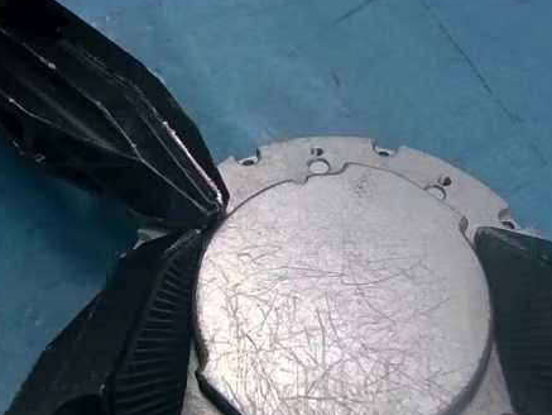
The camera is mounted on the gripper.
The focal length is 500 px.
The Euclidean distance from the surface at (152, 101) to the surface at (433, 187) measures 64 mm.
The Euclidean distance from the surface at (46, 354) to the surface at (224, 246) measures 40 mm.
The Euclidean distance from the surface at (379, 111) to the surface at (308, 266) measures 95 mm.
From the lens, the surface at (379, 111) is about 173 mm away.
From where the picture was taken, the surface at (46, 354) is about 66 mm away.
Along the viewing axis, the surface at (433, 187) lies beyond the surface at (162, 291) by 31 mm.
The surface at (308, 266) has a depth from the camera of 95 mm.
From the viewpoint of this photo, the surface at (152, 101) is 102 mm away.
